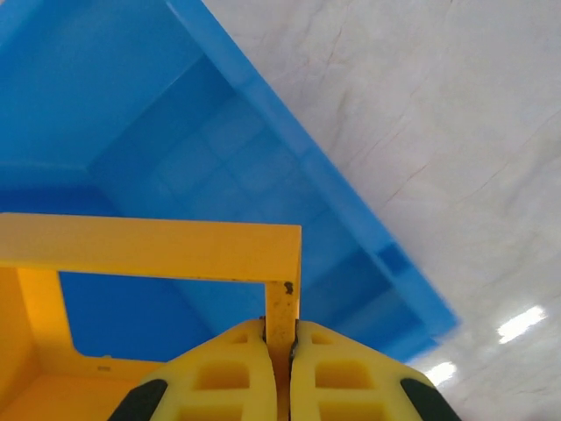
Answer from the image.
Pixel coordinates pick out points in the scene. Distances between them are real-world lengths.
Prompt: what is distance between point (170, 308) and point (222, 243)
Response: About 6.6 inches

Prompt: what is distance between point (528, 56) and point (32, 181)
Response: About 12.5 inches

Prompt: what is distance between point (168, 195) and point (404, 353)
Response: About 7.1 inches

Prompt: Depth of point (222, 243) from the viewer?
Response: About 3.6 inches

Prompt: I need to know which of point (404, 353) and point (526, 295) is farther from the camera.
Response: Point (526, 295)

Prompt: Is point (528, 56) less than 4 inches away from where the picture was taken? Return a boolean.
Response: False

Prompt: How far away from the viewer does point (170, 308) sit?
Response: About 9.3 inches

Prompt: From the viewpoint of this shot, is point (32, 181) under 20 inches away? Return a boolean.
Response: True

